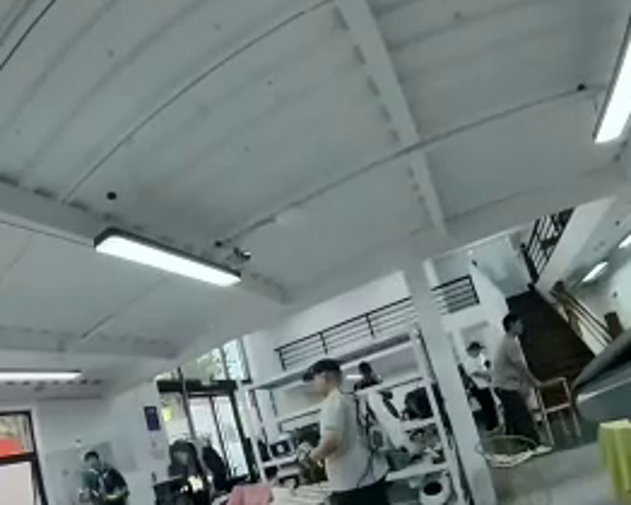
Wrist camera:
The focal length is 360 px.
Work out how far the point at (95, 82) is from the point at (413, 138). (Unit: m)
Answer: 1.683m
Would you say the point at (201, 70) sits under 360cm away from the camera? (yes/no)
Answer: yes
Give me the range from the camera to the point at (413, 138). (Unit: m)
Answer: 2.227m
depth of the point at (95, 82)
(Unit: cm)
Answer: 161.2cm
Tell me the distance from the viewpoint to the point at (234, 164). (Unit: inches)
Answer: 94.1in
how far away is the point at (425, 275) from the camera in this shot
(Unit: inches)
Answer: 144.1in
